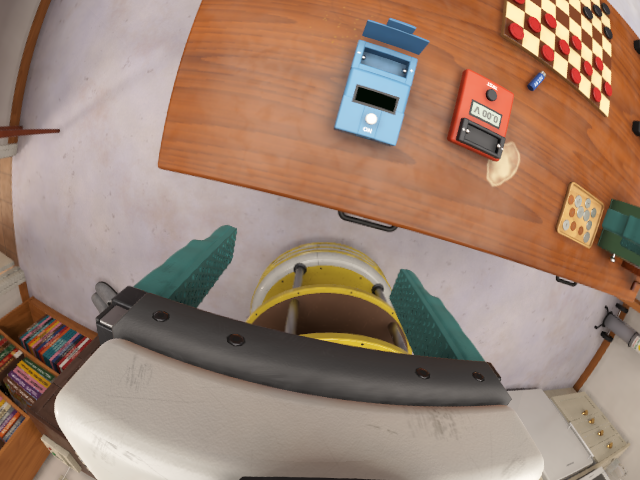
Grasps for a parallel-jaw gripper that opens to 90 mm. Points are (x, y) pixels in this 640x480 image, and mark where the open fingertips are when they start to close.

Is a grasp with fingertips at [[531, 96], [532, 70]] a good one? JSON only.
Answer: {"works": false, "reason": "slips"}

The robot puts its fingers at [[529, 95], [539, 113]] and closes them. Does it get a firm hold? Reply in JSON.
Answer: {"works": false, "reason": "misses"}

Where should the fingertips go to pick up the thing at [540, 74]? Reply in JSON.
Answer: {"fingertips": [[528, 72], [540, 89]]}

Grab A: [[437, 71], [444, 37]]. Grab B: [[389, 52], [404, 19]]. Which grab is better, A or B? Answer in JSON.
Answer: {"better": "B", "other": "misses"}

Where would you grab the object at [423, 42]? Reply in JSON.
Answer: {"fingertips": [[359, 25], [429, 48]]}

